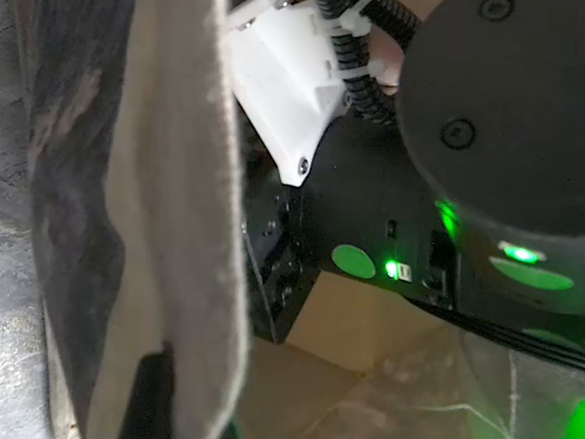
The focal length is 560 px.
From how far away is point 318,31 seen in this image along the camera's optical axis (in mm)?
177

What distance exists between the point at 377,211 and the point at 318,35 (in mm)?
56

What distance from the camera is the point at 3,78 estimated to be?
0.254m

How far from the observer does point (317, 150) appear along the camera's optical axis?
7.66 inches

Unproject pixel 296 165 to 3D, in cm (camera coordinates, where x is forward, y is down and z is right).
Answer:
(18.6, -1.8, 0.0)

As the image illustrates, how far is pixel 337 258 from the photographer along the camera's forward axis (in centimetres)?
19.8

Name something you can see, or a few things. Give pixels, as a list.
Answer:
- cloth (186, 93)

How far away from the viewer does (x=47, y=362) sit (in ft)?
0.970

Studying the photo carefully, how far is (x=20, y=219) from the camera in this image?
27.4 centimetres

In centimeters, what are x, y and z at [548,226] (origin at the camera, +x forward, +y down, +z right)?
(10.5, 0.0, 4.2)

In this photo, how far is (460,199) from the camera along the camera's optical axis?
0.110 metres

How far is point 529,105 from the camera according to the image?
112 mm
